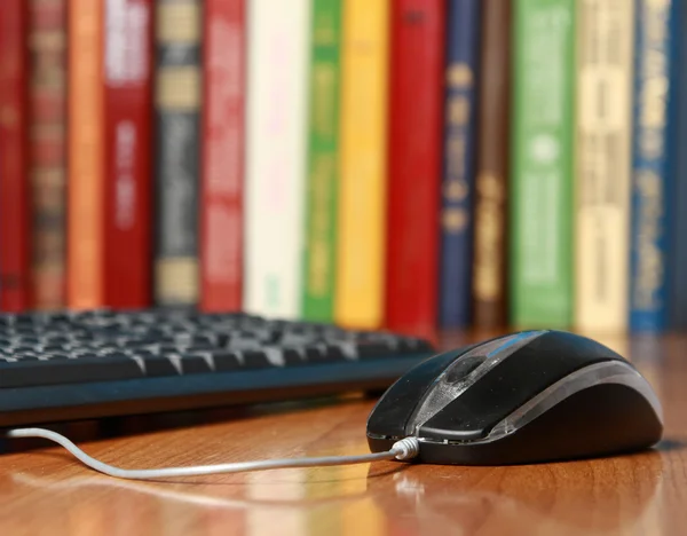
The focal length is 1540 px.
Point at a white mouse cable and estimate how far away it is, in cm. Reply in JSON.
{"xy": [241, 466], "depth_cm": 46.0}
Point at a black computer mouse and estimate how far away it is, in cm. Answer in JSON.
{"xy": [519, 403], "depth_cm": 47.9}
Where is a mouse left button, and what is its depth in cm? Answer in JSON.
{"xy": [408, 395], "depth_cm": 49.8}
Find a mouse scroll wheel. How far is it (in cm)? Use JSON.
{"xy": [463, 368], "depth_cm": 49.8}
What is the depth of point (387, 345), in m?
0.645
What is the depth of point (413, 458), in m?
0.488
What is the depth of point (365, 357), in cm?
62.8
